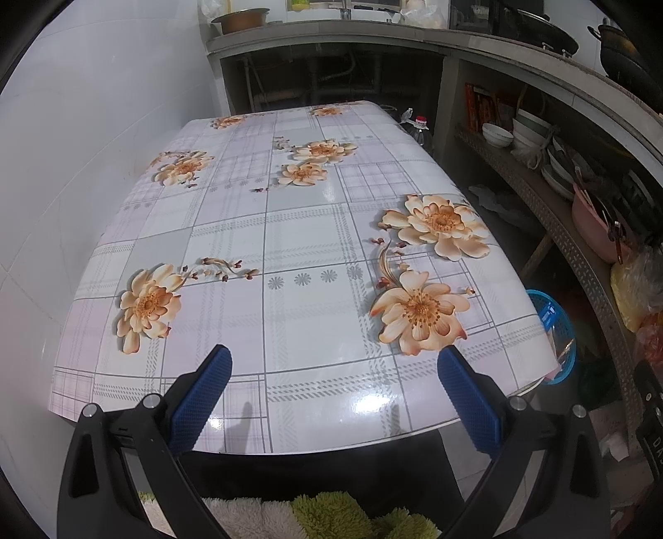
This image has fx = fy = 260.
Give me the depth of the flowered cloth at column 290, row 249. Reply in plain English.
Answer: Around 25.9 centimeters.
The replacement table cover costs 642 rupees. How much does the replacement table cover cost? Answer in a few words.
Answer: 642 rupees.
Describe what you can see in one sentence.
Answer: My open gripper is in front of a table with a shiny checked, floral covering, beside a white tiled wall and a counter with a shelf of bowls and other kitchenware.
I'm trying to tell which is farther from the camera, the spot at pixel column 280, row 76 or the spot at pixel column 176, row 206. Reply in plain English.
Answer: The spot at pixel column 280, row 76 is the more distant one.
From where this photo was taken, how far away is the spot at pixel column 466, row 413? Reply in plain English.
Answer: 7.5 centimeters from the camera.
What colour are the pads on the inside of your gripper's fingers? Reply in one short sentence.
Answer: The pads are dark blue.
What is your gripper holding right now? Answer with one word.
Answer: Nothing.
